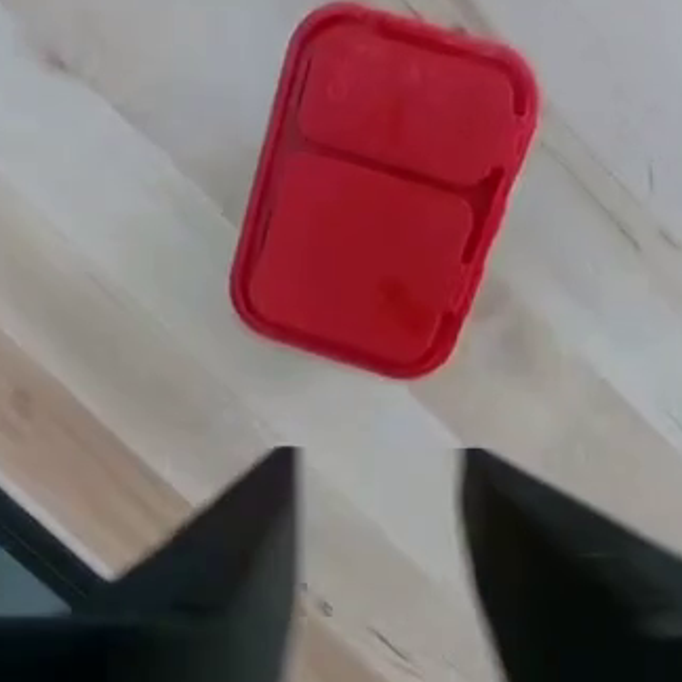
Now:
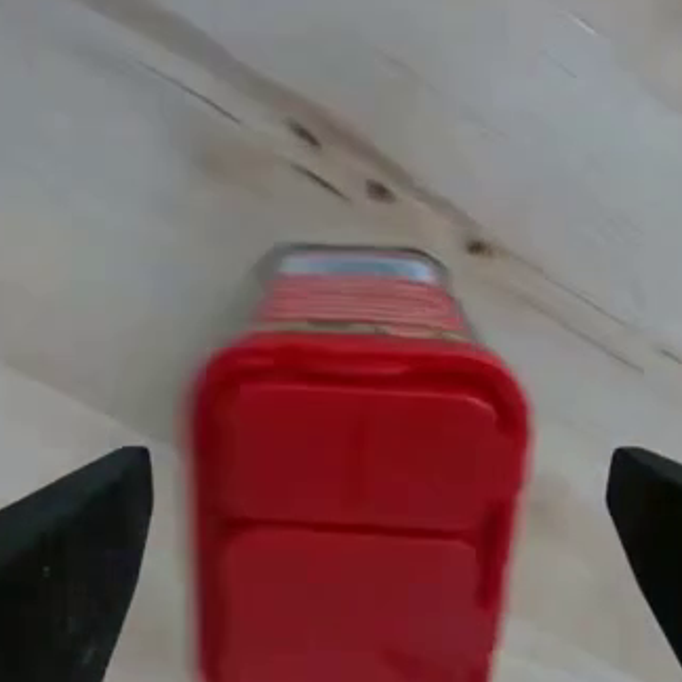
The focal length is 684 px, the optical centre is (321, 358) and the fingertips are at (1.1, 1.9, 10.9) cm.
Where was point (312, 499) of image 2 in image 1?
[361, 134]
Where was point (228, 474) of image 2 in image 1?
[305, 98]
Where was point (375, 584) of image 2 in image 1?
[391, 219]
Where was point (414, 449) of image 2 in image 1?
[449, 108]
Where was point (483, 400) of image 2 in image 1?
[509, 82]
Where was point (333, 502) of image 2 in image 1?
[376, 139]
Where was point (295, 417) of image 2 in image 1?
[367, 61]
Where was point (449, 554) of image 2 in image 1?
[453, 208]
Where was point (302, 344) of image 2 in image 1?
[386, 14]
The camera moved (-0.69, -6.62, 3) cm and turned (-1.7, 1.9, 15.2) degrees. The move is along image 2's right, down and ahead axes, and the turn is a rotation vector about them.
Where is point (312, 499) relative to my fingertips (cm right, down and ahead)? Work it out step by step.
Match in image 1: (361, 134)
Lens distortion: small
Without the rotation = (361, 134) rotated by (1.7, -1.9, -15.2) degrees = (275, 112)
Parallax in y = 112 − 499 = -387 px
Pixels from centre = 112 − 358 = -246 px
Depth = (focal length × move down − pixels from centre × move ahead) ÷ parallax = (684 × (-6.62) − (-246) × 3) ÷ (-387) = (-4528.08 − (-738)) ÷ (-387) = -3790.08 ÷ (-387) = 9.8 cm
Right of the camera = (x − centre x) × depth ÷ focal length = (312 − 321) × 9.8 ÷ 684 = -0.1 cm
Down from the camera = (y − centre y) × depth ÷ focal length = (499 − 358) × 9.8 ÷ 684 = 2.0 cm
From the fingertips = (right, down, depth) − fingertips = (-0.1, 2.0, 9.8) − (1.1, 1.9, 10.9) = (-1.2, 0.1, -1.1) cm
Between the fingers? yes
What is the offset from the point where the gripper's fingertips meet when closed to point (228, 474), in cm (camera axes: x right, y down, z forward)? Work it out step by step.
Match in image 1: (305, 98)
Lens distortion: small
Without the rotation = (305, 98) rotated by (1.7, -1.9, -15.2) degrees = (211, 90)
Parallax in y = 90 − 474 = -384 px
Pixels from centre = 90 − 358 = -268 px
Depth = (focal length × move down − pixels from centre × move ahead) ÷ parallax = (684 × (-6.62) − (-268) × 3) ÷ (-384) = (-4528.08 − (-804)) ÷ (-384) = -3724.08 ÷ (-384) = 9.7 cm
Right of the camera = (x − centre x) × depth ÷ focal length = (228 − 321) × 9.7 ÷ 684 = -1.3 cm
Down from the camera = (y − centre y) × depth ÷ focal length = (474 − 358) × 9.7 ÷ 684 = 1.6 cm
From the fingertips = (right, down, depth) − fingertips = (-1.3, 1.6, 9.7) − (1.1, 1.9, 10.9) = (-2.4, -0.3, -1.2) cm
Between the fingers? maybe
